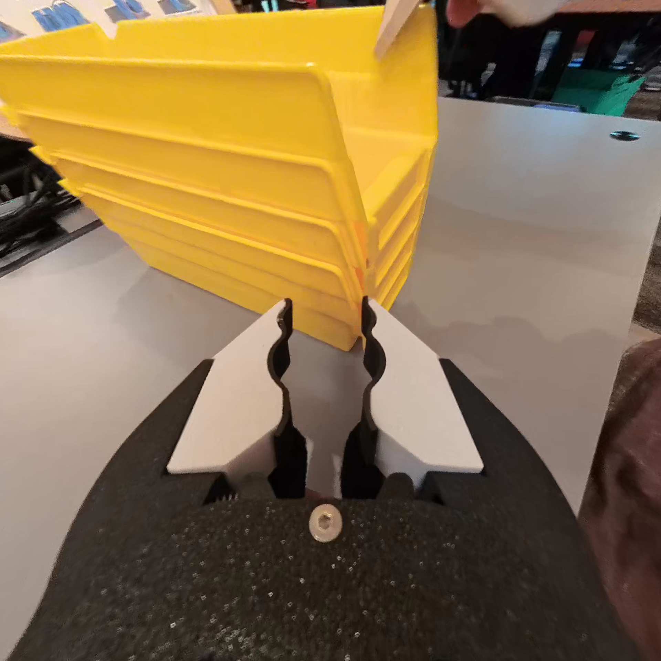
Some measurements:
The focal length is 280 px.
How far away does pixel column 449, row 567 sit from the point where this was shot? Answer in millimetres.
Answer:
45
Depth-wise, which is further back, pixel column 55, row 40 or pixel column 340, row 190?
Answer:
pixel column 55, row 40
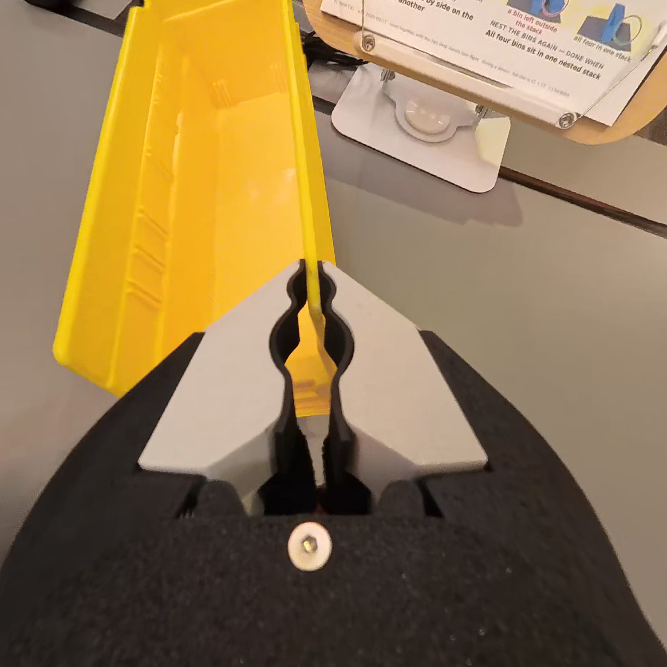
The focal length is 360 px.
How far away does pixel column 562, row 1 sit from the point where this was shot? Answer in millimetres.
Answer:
273
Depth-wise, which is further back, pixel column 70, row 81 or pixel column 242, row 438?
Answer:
pixel column 70, row 81
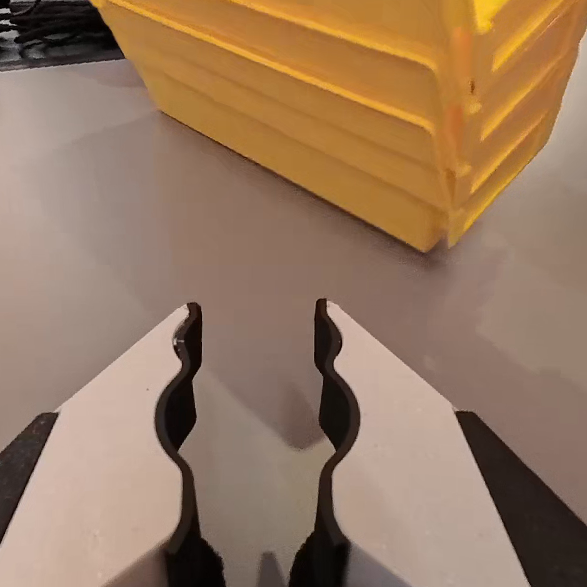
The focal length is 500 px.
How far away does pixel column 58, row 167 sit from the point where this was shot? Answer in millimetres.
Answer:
369
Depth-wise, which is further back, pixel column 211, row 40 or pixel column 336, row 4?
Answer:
pixel column 211, row 40
